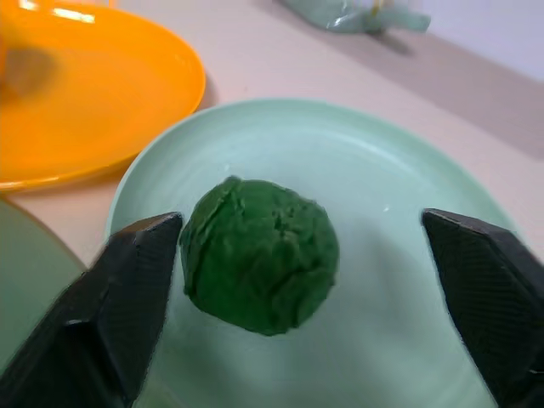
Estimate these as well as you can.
Q1. dist the ball at (259, 253) to the point at (174, 103)? Answer in centimetres.
A1. Approximately 16.1 cm

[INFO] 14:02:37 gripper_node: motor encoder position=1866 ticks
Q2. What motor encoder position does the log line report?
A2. The log line reports a motor encoder position of 1866 ticks.

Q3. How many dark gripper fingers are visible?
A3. Two fingers

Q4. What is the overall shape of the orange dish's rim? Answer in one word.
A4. Round

Q5. Is the ball at (259, 253) less than 7 cm from the camera?
A5. No

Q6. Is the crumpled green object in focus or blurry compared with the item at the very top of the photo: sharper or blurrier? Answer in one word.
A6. Sharper

